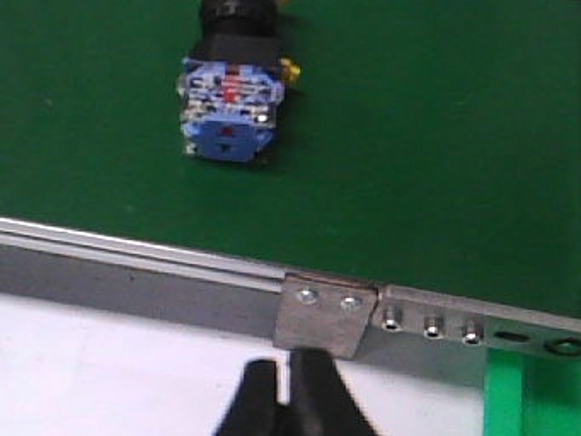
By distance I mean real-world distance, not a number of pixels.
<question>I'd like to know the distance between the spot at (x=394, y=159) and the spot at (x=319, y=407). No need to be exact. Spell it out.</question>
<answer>Two hundred twenty-three millimetres.</answer>
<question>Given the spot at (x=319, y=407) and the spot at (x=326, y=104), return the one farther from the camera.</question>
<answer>The spot at (x=326, y=104).</answer>
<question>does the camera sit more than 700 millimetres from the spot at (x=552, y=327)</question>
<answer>No.</answer>
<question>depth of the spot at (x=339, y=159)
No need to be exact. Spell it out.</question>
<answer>Three hundred nine millimetres.</answer>
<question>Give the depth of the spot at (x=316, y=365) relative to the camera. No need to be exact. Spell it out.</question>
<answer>One hundred nine millimetres.</answer>
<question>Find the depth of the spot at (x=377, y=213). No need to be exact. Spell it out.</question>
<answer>Three hundred millimetres.</answer>
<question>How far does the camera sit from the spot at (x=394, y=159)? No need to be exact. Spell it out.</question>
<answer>Three hundred eleven millimetres.</answer>
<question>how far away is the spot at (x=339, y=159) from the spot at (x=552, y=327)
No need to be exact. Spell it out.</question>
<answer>Ninety-four millimetres.</answer>
